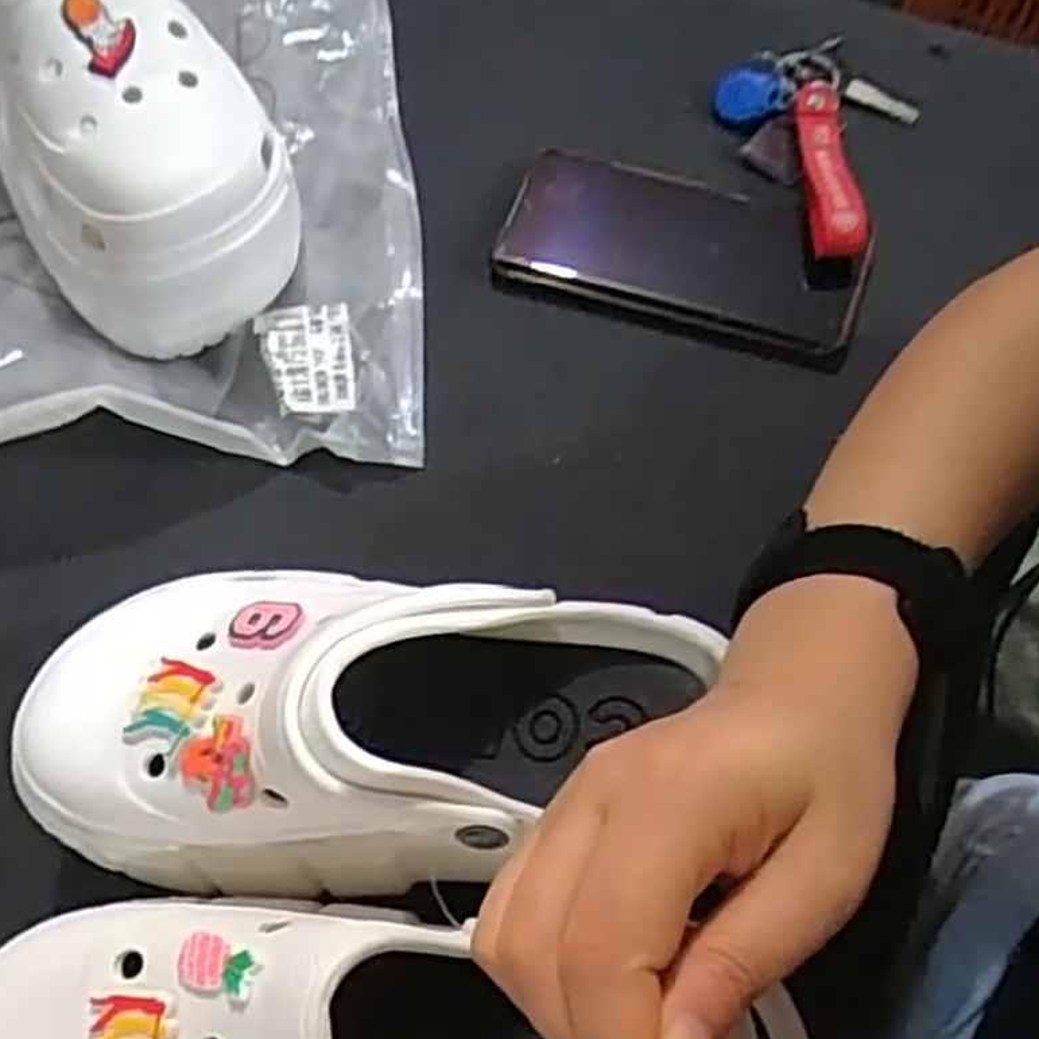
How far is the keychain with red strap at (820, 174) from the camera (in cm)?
48.2
